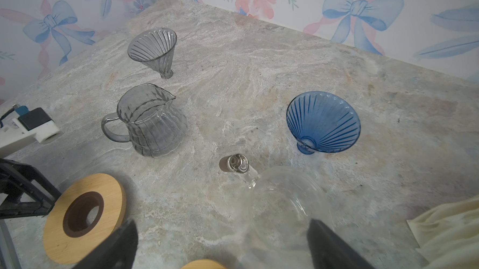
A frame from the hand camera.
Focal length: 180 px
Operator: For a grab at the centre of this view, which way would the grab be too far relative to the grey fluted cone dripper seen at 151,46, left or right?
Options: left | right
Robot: right
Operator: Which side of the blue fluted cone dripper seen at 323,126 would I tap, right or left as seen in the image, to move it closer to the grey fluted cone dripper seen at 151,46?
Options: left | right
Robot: right
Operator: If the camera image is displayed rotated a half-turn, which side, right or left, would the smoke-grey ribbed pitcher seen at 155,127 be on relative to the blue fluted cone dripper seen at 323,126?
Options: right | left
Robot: right
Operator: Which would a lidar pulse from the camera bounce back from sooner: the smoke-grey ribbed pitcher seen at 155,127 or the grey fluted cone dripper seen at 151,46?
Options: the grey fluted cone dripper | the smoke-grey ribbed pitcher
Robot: the smoke-grey ribbed pitcher
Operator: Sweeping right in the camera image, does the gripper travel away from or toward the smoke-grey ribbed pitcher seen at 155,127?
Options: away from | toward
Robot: away from
